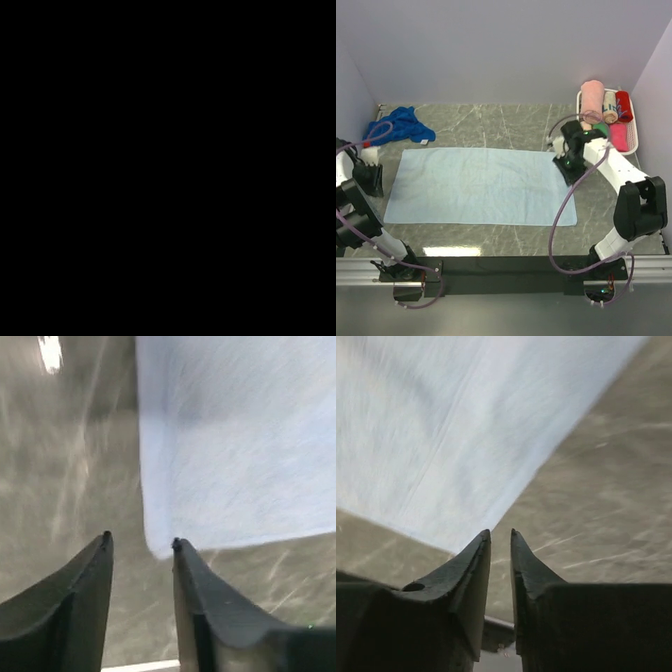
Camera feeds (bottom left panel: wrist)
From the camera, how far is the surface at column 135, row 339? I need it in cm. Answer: Estimated at 17.2 cm.
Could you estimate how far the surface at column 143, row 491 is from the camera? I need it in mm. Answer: 221 mm from the camera.
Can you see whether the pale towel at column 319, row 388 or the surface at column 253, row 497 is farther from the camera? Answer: the surface at column 253, row 497
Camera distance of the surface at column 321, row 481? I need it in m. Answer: Looks like 0.232 m.
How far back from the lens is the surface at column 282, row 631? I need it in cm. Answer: About 3.4 cm from the camera.
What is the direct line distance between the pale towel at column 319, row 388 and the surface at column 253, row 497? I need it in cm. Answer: It's about 6.7 cm.
